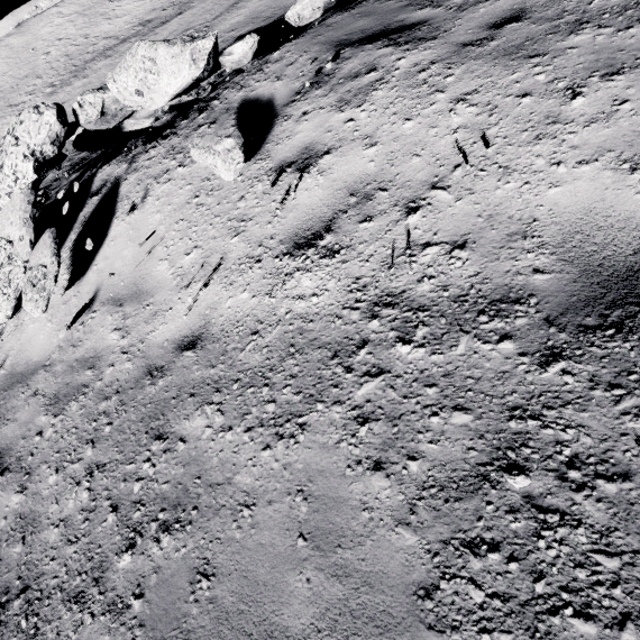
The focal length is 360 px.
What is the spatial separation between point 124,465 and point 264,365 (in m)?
1.25

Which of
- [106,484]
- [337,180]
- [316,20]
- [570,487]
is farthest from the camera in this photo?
[316,20]

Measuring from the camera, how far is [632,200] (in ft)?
6.38

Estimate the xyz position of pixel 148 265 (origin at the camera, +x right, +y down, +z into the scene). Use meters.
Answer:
(-1.89, -0.60, 4.08)

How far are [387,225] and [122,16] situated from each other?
6736cm

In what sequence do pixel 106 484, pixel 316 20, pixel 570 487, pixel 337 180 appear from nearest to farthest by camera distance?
1. pixel 570 487
2. pixel 106 484
3. pixel 337 180
4. pixel 316 20

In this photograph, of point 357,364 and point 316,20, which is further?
point 316,20

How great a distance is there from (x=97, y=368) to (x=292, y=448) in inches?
100

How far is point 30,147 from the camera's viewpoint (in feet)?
16.1

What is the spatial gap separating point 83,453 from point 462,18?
17.6 ft

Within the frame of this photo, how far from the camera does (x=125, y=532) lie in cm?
229

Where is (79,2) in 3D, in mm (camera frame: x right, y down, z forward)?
(-36136, -47765, 56167)

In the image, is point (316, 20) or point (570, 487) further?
point (316, 20)

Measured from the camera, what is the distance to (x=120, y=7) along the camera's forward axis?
5173cm

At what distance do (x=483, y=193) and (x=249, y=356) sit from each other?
2.03 m

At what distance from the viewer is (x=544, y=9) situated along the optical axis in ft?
10.5

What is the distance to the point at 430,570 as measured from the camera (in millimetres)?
1457

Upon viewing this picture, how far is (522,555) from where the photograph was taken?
1.35m

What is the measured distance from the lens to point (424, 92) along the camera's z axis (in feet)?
10.4

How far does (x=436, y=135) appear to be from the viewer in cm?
288

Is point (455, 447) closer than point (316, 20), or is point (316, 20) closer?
point (455, 447)

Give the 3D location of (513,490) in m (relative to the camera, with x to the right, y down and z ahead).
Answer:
(0.82, 0.72, 1.49)

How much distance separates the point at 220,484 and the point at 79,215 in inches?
210
